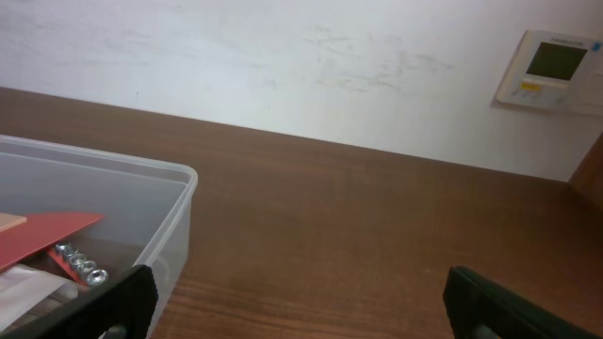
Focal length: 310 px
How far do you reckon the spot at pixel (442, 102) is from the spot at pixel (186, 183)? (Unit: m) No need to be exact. 0.52 meters
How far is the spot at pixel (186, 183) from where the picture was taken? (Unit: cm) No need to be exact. 27 centimeters
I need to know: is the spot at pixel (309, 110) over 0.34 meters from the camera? yes
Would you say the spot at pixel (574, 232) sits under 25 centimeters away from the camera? no
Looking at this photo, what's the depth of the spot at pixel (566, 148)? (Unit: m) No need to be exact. 0.62 meters
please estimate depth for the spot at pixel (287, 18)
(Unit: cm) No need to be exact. 55 centimeters
